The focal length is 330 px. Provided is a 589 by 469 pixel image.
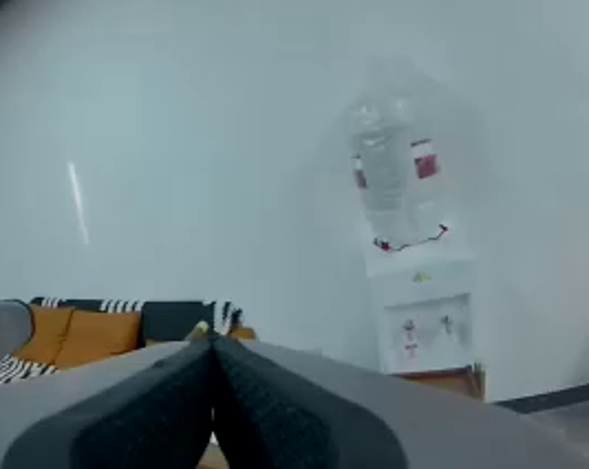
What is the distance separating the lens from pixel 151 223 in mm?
1469

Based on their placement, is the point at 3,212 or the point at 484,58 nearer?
the point at 484,58

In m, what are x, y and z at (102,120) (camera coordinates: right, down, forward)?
(-0.950, -0.563, 1.410)

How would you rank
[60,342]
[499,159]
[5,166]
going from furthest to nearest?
1. [5,166]
2. [60,342]
3. [499,159]

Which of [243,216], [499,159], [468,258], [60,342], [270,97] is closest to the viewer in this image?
[468,258]

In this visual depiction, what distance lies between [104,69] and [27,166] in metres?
0.90

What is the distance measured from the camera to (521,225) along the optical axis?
1101 mm

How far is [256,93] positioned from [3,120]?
6.191 ft

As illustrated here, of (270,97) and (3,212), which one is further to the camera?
(3,212)

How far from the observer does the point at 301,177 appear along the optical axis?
124.7 centimetres

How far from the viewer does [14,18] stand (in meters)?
1.43

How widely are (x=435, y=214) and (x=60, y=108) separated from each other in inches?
73.89

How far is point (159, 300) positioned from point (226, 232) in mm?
516

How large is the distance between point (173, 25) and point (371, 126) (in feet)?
3.27

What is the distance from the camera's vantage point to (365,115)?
94.1cm

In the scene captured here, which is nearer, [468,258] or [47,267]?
[468,258]

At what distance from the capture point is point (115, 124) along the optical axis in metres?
1.40

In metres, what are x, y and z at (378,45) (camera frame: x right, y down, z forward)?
(0.318, -0.643, 1.061)

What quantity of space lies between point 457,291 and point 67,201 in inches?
73.58

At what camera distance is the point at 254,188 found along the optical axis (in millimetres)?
1302

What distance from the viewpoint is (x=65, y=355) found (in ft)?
4.68

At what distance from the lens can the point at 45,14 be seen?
1356mm

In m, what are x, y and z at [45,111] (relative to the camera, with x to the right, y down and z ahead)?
(-1.439, -0.695, 1.496)
